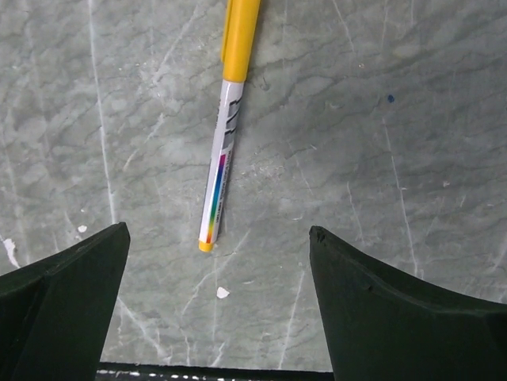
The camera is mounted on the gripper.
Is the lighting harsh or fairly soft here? The lighting is fairly soft, with no harsh shadows across the surface.
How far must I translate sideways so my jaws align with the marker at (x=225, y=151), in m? right by 0.003 metres
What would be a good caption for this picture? A capped marker lies on a scuffed gray surface in front of two dark gripper fingers.
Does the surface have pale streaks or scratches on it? Yes, quite a few.
